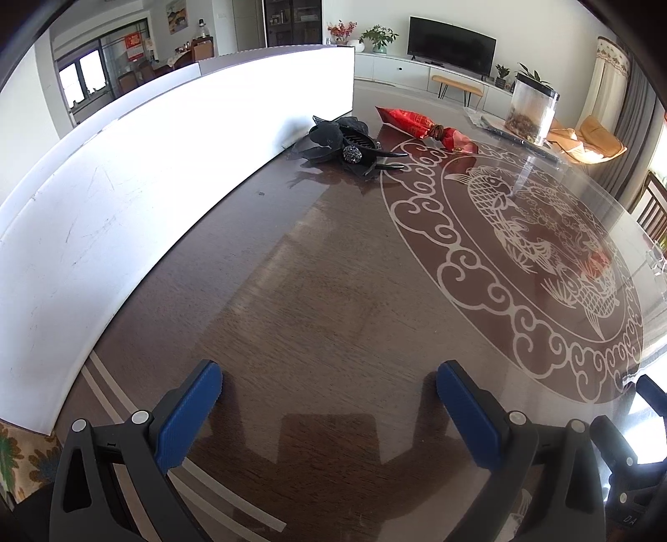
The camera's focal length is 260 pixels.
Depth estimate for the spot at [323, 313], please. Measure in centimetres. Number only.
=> 13.3
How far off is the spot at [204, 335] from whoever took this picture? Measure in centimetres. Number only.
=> 12.6
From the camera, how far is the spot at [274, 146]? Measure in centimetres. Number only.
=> 20.9
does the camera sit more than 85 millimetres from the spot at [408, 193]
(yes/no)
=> yes
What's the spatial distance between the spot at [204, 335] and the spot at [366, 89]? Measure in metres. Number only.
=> 0.509
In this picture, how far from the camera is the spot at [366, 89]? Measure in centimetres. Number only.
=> 38.5
